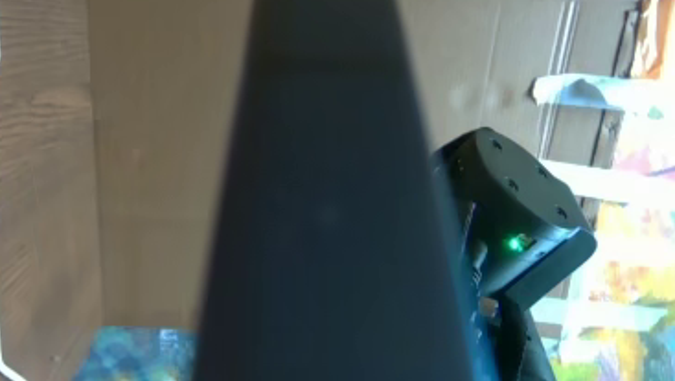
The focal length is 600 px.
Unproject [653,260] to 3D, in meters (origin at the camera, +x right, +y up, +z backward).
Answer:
(0.567, -0.129, -1.139)

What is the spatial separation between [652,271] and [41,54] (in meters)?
1.076

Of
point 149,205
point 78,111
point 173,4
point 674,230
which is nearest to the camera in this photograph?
point 78,111

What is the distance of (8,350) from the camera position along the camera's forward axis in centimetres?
61.2

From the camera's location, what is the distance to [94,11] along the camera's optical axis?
90.1 centimetres

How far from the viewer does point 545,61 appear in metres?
1.023

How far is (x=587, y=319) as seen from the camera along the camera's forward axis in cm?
116.0

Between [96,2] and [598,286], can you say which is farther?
[598,286]

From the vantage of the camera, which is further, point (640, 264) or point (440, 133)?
point (640, 264)

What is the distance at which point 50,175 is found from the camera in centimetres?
74.0

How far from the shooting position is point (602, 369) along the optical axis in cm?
119.1

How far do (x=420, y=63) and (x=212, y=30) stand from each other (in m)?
0.333

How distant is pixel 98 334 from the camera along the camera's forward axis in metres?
0.980

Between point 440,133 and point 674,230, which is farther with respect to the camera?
point 674,230

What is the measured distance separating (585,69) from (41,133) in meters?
0.837

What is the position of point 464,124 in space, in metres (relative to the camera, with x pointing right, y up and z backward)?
(0.205, 0.107, -1.030)

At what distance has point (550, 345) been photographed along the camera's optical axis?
1.166 m

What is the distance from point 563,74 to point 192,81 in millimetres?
599

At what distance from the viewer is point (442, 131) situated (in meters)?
1.029

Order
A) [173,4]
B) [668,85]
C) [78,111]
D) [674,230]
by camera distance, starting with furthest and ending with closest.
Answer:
[674,230]
[668,85]
[173,4]
[78,111]

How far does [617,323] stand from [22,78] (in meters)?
1.086

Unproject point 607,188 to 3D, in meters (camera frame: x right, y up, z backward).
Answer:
(0.462, 0.000, -1.092)

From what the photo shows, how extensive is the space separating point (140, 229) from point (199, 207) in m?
0.110
